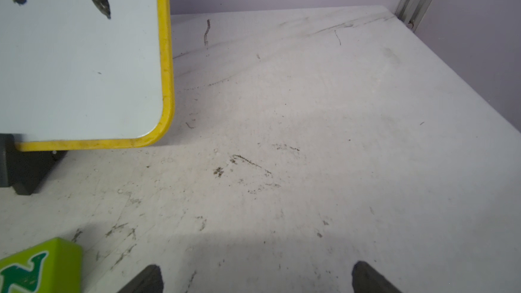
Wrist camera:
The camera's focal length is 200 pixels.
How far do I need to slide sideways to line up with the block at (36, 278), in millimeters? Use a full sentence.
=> For the fingers to line up with the block at (36, 278), the hand should shift 105 millimeters to the left.
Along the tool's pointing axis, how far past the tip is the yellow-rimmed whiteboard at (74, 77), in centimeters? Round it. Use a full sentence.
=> The approach-axis offset between the TCP and the yellow-rimmed whiteboard at (74, 77) is 7 centimeters.
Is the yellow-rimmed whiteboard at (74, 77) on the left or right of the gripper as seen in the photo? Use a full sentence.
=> Relative to my fingers, the yellow-rimmed whiteboard at (74, 77) is on my left.
